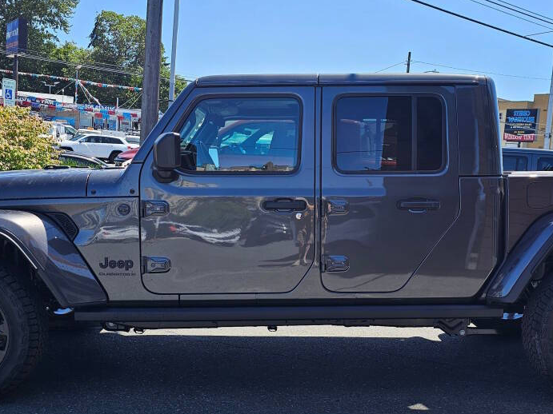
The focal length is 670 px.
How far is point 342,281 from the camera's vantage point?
13.5 ft

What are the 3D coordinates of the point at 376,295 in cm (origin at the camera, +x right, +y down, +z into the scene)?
(63, 55, 413)

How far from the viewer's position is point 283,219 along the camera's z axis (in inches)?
160

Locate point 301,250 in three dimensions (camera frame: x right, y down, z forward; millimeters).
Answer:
(154, 267, 4069)

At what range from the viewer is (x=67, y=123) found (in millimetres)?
56270

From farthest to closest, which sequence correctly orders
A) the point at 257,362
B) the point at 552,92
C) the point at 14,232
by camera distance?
the point at 552,92 → the point at 257,362 → the point at 14,232

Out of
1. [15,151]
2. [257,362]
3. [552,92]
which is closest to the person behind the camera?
[257,362]

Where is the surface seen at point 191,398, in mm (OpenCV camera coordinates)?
(-533, 1216, 4260)

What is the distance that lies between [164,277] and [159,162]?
2.32 feet

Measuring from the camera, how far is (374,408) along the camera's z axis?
13.4 ft

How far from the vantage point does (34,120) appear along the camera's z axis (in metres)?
10.4

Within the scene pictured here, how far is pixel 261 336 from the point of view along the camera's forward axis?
19.3ft

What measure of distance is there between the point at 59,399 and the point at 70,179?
137 cm

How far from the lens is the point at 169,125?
4.17 meters

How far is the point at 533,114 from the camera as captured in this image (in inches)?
1780

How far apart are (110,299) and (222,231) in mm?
810

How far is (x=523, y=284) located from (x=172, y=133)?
89.5 inches

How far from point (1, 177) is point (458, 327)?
3075mm

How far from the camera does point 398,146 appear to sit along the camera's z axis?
416cm

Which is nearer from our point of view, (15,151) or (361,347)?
(361,347)

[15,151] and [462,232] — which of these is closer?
[462,232]

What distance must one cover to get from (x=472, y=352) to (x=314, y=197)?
2.28m

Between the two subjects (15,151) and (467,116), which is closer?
(467,116)
